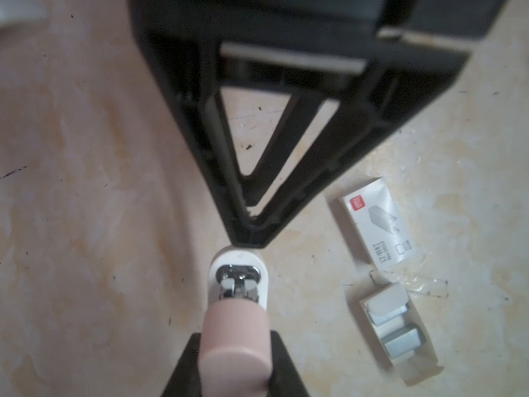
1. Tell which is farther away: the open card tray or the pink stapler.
the open card tray
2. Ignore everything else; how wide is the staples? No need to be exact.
around 2 cm
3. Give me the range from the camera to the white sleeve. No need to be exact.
around 17 cm
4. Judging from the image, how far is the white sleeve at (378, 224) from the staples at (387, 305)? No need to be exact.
around 5 cm
